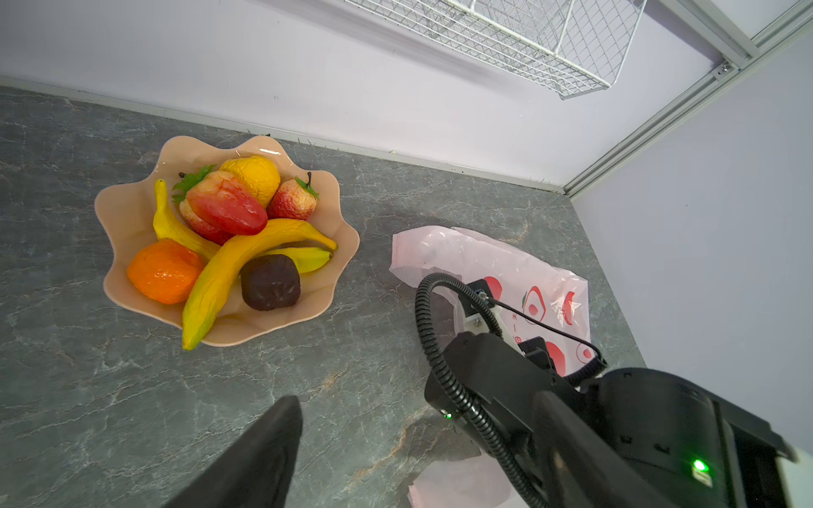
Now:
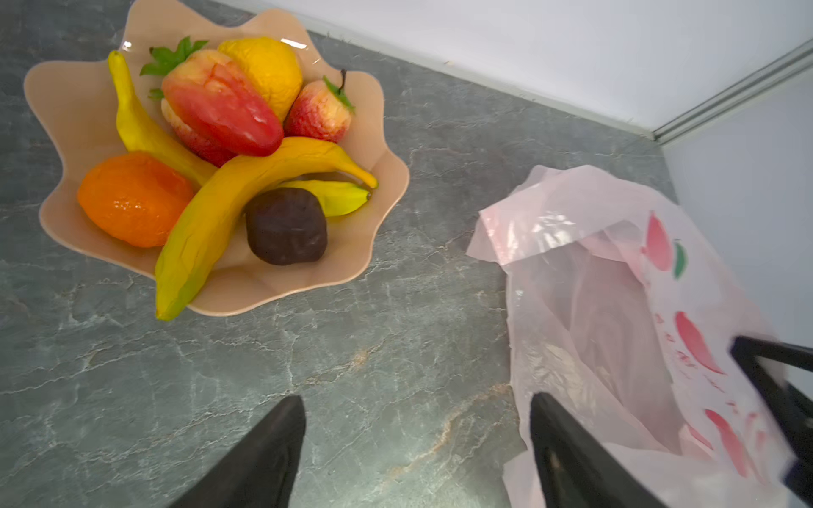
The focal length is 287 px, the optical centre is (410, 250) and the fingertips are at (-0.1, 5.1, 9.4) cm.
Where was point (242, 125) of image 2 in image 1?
[240, 216]
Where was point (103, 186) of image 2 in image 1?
[148, 264]
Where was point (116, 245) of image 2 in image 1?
[151, 304]
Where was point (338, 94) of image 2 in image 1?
[306, 187]
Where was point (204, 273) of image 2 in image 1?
[213, 317]
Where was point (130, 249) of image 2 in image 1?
[159, 306]
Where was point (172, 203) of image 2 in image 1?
[191, 271]
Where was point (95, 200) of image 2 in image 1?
[141, 273]
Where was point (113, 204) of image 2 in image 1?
[154, 275]
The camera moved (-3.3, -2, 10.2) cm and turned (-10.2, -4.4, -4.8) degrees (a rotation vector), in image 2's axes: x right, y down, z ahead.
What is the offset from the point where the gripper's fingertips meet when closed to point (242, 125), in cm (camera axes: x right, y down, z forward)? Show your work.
In image 1: (240, 216)
Lens distortion: small, but non-square pixels can throw off triangulation
Estimated depth ~ 20.4 cm
Right of the camera ~ -12.0 cm
Down from the camera ~ -8.3 cm
From the fingertips = (right, down, depth) - fingertips = (-12.0, -8.3, 20.4) - (-0.1, 5.1, 9.4) = (-11.9, -13.4, 11.0) cm
Would the fingertips close on that exact spot? no
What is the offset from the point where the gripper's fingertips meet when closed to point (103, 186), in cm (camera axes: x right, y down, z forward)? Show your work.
In image 1: (148, 264)
Lens distortion: small
With the camera's turn undone = (148, 264) rotated by (10.2, 4.4, 4.8) degrees = (185, 193)
Shift in x = 185 - 103 = 82 px
Pixels from centre = 185 - 410 = -225 px
Depth = (focal length * move right - pixels from centre * move ahead) / shift = (287 * (-3.3) - (-225) * 10.2) / 82 = (-947.1 - (-2295)) / 82 = 1347.9 / 82 = 16.4 cm
Right of the camera ~ -17.7 cm
Down from the camera ~ -3.5 cm
From the fingertips = (right, down, depth) - fingertips = (-17.7, -3.5, 16.4) - (-0.1, 5.1, 9.4) = (-17.6, -8.6, 7.0) cm
Would the fingertips close on that exact spot? no
